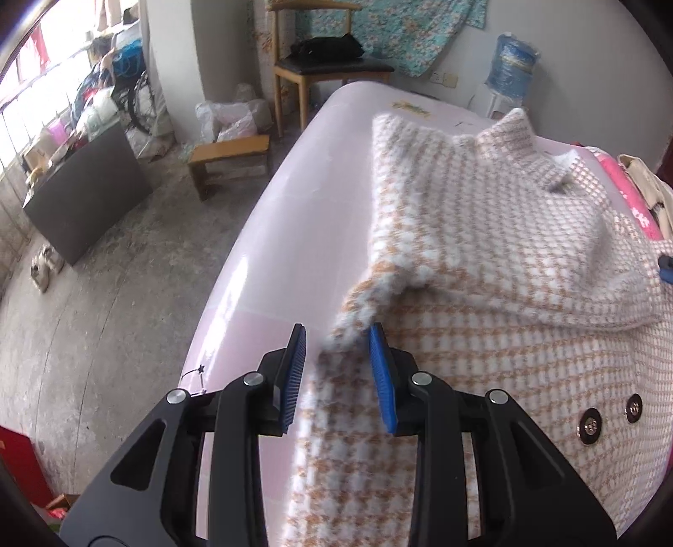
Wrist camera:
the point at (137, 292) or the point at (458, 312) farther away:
The point at (137, 292).
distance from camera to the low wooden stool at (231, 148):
79 cm.
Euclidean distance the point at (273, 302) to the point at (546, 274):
18 cm.
